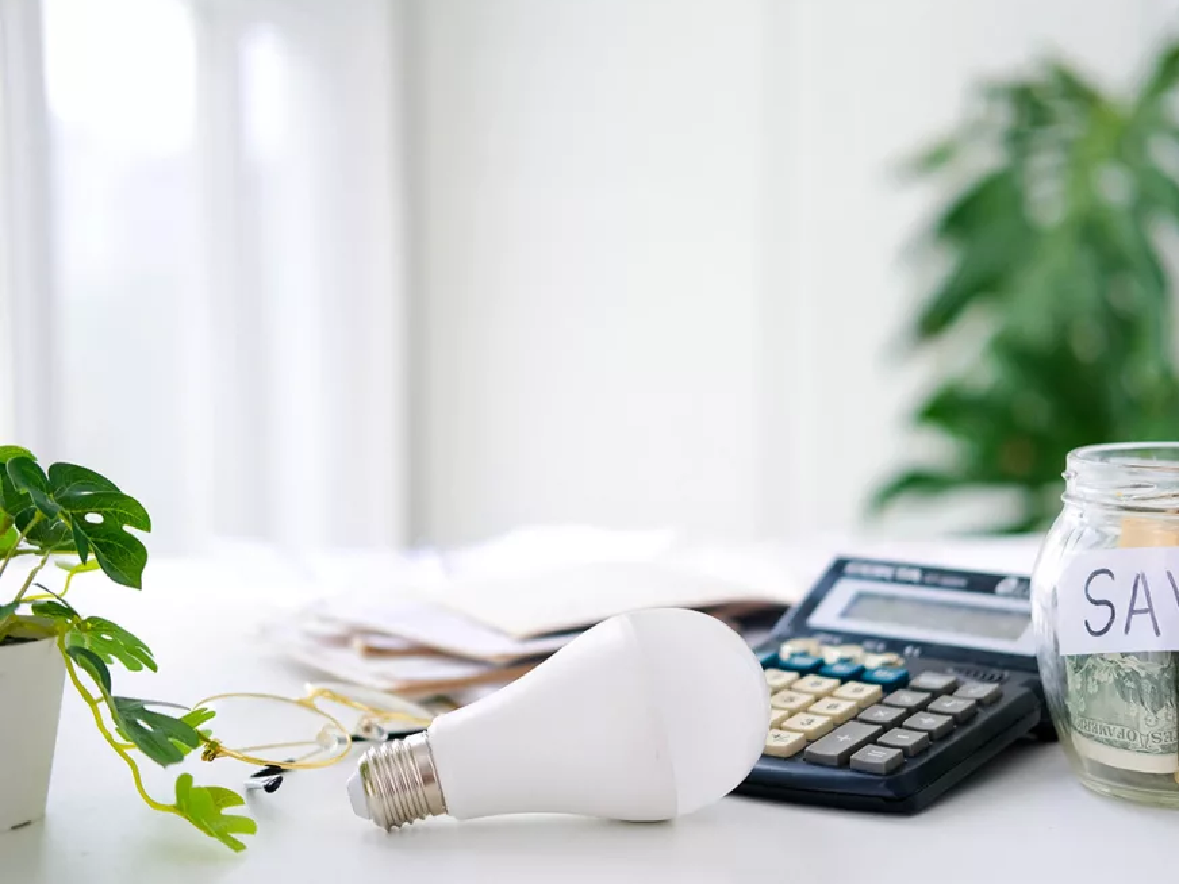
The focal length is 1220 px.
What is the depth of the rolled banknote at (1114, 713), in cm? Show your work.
Edge pixels: (1119, 653), (1119, 769)
True size ≈ 4.5 cm
Size in the image = 769 - 653 = 116 px
Depth = focal length * true size / size in the image = 1220 * 4.5 / 116 = 47.3 cm
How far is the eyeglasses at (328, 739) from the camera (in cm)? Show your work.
Edge pixels: (200, 748), (425, 728)
True size ≈ 10.7 cm
Size in the image = sqrt((425 - 200)^2 + (748 - 728)^2) = 226 px
Depth = focal length * true size / size in the image = 1220 * 10.7 / 226 = 57.8 cm
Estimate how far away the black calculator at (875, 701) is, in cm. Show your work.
Edge pixels: (770, 691), (1043, 691)
True size ≈ 12.4 cm
Size in the image = 1043 - 770 = 273 px
Depth = focal length * true size / size in the image = 1220 * 12.4 / 273 = 55.4 cm
